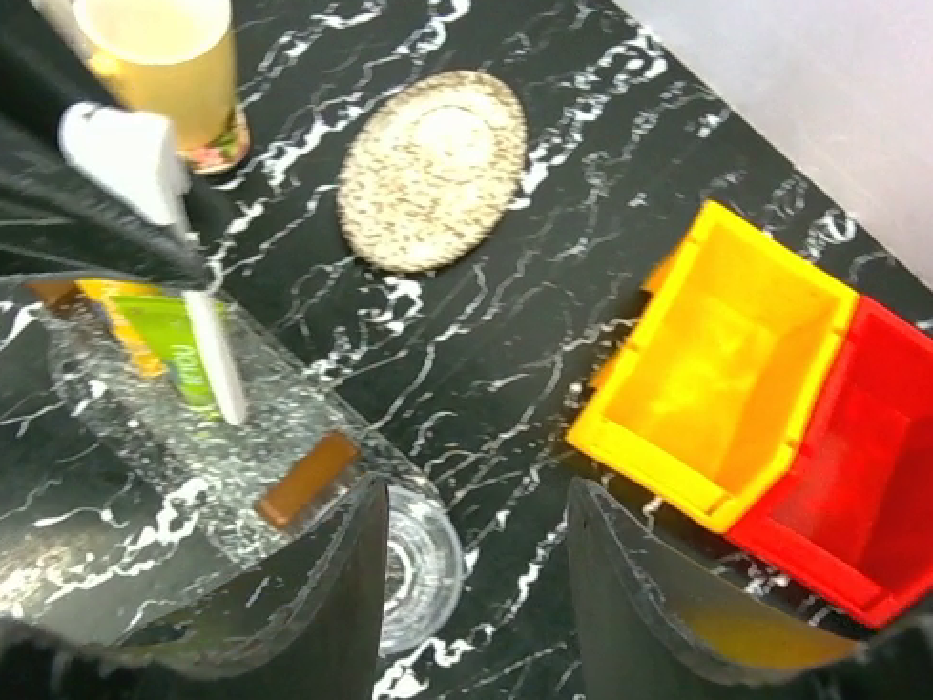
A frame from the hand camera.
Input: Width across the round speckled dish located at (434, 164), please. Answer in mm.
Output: about 113mm
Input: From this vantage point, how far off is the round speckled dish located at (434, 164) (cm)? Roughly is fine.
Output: about 54cm
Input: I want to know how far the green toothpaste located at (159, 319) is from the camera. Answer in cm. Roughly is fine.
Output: about 33cm
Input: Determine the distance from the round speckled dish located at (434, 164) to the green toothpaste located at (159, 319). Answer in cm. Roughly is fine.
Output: about 27cm
